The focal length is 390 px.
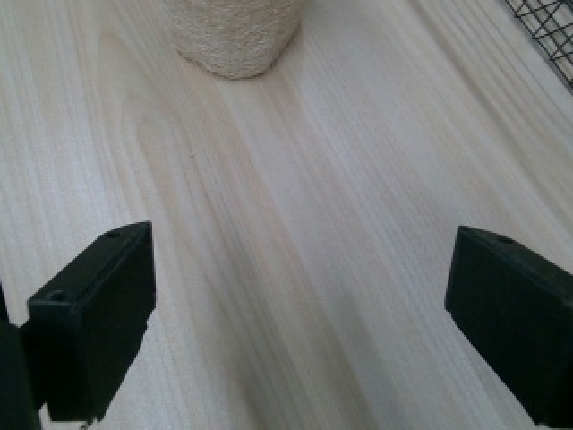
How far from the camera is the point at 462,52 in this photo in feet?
0.58

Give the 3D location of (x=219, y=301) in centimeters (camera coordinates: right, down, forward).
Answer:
(-2.5, 3.2, 14.2)

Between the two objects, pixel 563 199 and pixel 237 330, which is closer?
pixel 237 330

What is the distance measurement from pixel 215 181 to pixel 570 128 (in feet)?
0.49

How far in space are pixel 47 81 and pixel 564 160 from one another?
0.22m

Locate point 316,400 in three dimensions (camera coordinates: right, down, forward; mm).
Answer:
(10, 64, 134)

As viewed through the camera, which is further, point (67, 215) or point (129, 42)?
point (129, 42)

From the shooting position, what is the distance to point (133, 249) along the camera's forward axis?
0.08 metres

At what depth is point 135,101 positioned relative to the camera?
0.538 ft

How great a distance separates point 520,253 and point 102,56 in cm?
17.6

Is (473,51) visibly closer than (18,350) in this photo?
No

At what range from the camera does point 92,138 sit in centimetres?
15.8

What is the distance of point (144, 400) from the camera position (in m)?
0.13

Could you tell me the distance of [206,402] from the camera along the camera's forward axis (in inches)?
5.21

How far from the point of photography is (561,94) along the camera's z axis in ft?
0.57

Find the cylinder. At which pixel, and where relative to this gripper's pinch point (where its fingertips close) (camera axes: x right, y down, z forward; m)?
(237, 36), offset (-0.021, -0.075, 0.035)

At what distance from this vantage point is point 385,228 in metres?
0.15

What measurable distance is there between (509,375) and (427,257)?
0.07 m
